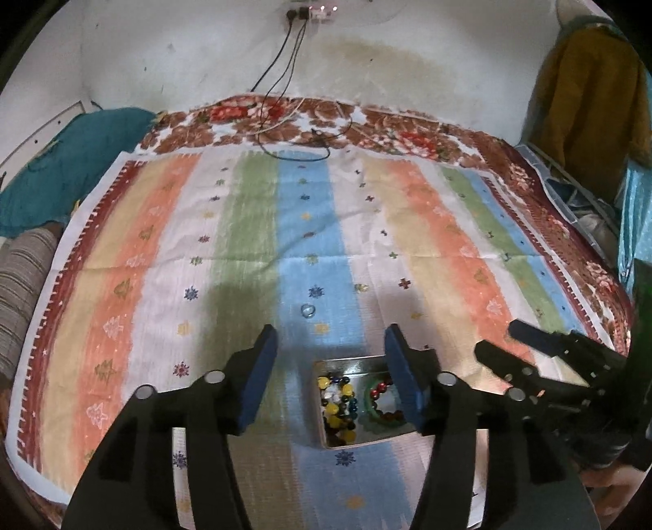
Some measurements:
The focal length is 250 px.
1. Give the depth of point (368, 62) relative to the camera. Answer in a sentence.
The depth of point (368, 62) is 68.5 centimeters.
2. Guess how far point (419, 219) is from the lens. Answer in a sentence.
Seen from the camera, point (419, 219) lies at a depth of 51.5 centimeters.
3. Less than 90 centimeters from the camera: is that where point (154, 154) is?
Yes
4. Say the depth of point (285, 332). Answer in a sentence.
In this image, the depth of point (285, 332) is roughly 31.5 centimeters.
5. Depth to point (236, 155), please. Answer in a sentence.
Relative to the camera, point (236, 155) sits at a depth of 57.8 centimeters.
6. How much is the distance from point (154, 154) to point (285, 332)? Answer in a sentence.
A straight line from point (154, 154) to point (285, 332) would be 67.9 centimeters long.
